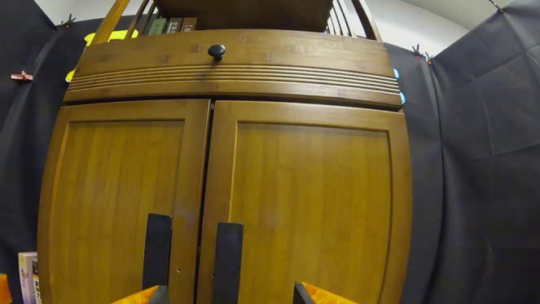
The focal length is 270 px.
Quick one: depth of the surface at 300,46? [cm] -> approx. 38.9 cm
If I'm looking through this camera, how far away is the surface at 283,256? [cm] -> approx. 29.1 cm
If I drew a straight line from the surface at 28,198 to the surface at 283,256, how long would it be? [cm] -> approx. 99.1 cm
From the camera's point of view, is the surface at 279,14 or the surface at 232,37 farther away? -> the surface at 279,14
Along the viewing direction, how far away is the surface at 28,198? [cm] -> approx. 65.4 cm
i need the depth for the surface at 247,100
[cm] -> approx. 36.0 cm
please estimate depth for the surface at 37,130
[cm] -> approx. 71.1 cm
